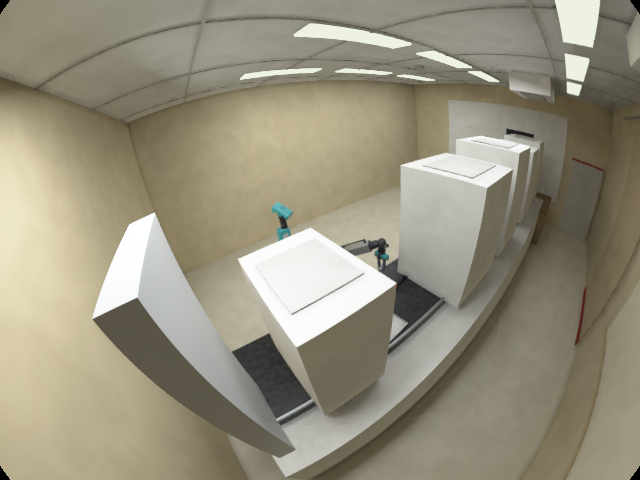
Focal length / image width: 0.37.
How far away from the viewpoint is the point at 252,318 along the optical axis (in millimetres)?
3184

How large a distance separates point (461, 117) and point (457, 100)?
0.497 metres

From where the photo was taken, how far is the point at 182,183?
12.248 ft

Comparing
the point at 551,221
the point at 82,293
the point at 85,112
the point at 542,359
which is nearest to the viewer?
the point at 82,293

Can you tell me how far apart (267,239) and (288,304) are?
14.202 feet

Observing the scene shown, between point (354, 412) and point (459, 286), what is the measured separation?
126.8cm

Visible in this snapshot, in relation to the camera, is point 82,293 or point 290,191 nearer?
point 82,293

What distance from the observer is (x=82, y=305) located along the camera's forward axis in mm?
747

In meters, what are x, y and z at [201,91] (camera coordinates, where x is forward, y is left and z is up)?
(2.799, 1.814, 2.273)

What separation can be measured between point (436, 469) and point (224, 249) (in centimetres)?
499.1

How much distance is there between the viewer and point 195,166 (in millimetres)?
3758

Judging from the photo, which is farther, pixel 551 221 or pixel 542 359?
pixel 551 221

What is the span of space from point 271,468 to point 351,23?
12.638ft

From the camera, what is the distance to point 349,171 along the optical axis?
5749 mm

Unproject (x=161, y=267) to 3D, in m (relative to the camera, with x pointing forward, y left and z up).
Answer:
(0.578, 0.462, -0.080)

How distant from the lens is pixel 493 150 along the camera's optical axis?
1.842m

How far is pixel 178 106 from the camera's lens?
10.295ft

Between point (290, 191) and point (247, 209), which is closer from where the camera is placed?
point (247, 209)

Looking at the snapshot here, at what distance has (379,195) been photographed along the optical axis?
647.7cm

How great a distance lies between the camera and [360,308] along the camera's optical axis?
0.886m

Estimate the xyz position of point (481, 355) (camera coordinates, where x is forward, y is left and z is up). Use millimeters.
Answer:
(2078, -1889, -1351)

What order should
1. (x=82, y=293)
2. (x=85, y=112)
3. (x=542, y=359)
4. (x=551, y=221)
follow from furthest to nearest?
(x=551, y=221) → (x=542, y=359) → (x=85, y=112) → (x=82, y=293)

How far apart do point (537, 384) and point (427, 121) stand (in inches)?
278.97
